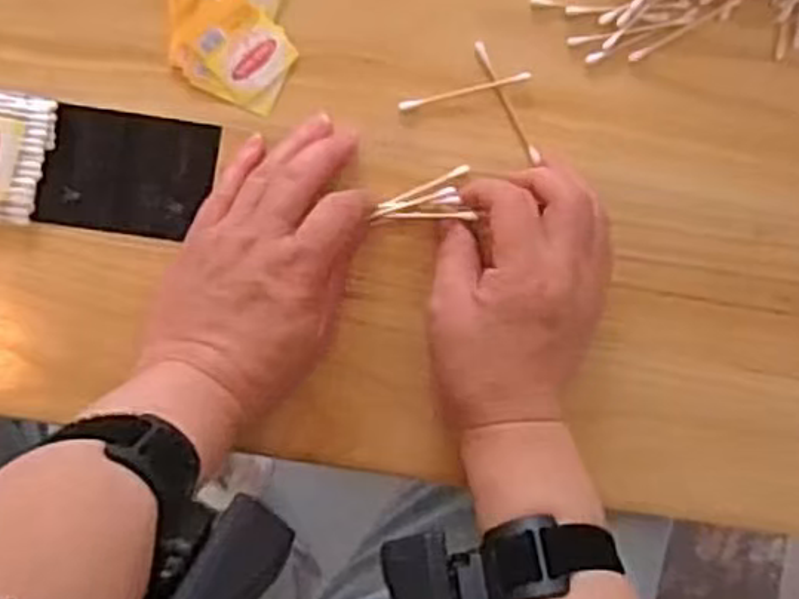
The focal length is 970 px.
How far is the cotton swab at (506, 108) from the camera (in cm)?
52.6
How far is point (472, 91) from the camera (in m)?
0.52
